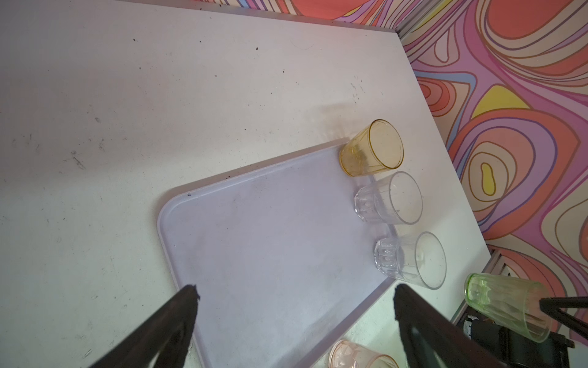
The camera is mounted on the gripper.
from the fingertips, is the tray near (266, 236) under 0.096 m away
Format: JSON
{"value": false}
